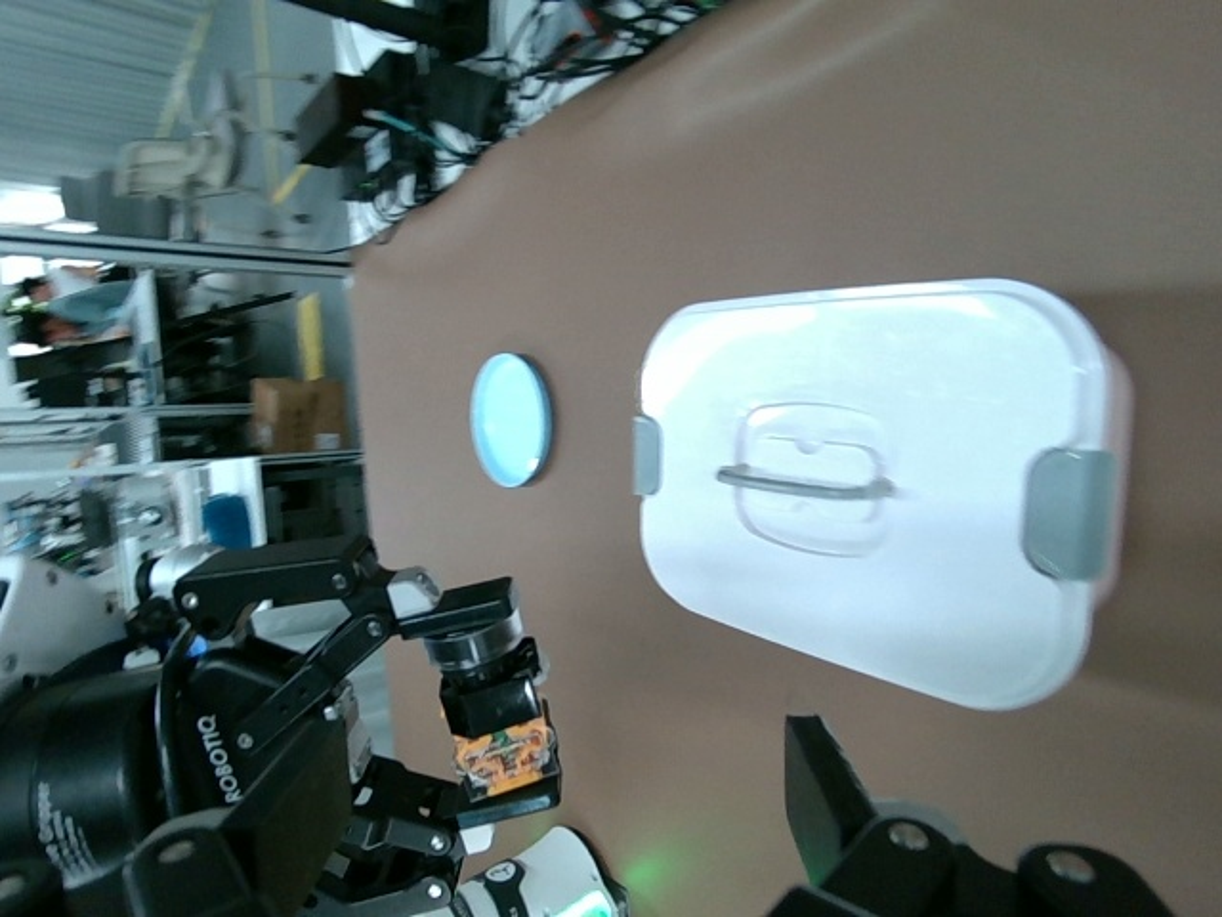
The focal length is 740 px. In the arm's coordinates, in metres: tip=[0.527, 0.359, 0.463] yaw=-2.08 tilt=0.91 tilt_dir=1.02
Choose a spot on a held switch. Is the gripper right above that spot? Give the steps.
Held switch: pixel (501, 734)
Where the gripper would land: (1104, 544)
Gap right in the image ≈ -0.100 m
Gap up in the image ≈ -0.048 m
Image right, in the arm's axes = (cos(yaw), sin(yaw)) = (cos(-2.08), sin(-2.08)) = (-0.487, -0.873)
Image up, in the arm's axes = (-sin(yaw), cos(yaw)) = (0.873, -0.487)
Move = gap right × image right + gap up × image up = -0.100 × (-0.487, -0.873) + (-0.048) × (0.873, -0.487) = (0.007, 0.111) m
Goal = tip + move = (0.527, 0.359) + (0.007, 0.111) = (0.534, 0.470) m
Distance to move = √(0.007² + 0.111²) = 0.111 m
Lined up (within 0.02 m)? 0.111 ≥ 0.02, so no
